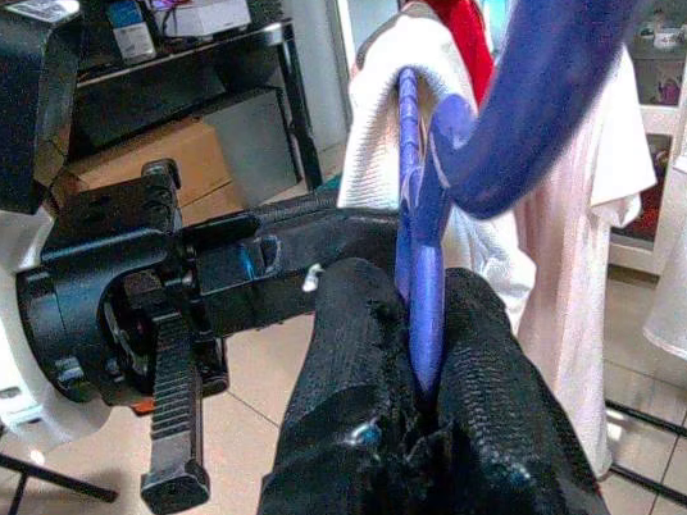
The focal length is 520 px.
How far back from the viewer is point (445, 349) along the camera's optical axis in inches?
2.77

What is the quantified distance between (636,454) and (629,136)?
2.029 feet

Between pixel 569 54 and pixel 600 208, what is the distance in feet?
2.188

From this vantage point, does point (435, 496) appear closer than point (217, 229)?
Yes

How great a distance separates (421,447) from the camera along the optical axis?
61mm

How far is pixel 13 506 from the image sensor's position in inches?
39.33

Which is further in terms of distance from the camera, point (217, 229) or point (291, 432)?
point (217, 229)

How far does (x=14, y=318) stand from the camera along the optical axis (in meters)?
0.123

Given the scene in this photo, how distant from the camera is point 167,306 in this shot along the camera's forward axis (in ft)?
0.457

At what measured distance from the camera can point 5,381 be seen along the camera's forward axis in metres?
0.120

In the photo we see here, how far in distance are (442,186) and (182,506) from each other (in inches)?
3.91

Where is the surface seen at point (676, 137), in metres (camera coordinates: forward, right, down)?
(1.100, 0.741, -0.267)

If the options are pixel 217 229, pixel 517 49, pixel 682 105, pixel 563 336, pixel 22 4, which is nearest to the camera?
pixel 517 49

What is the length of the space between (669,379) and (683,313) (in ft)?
0.948

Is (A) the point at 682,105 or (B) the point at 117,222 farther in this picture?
(A) the point at 682,105

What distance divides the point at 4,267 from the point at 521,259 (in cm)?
14.5

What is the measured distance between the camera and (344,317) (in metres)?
0.072

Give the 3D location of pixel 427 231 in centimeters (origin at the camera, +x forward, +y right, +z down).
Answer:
(7.4, 1.2, -0.4)

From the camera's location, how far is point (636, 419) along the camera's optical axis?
0.940 meters

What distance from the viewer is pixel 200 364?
0.145 m

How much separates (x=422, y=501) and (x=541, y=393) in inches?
0.77

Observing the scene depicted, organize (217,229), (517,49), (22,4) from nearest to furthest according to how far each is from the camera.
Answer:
(517,49)
(22,4)
(217,229)

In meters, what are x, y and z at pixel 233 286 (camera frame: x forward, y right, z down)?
(0.141, -0.029, 0.008)
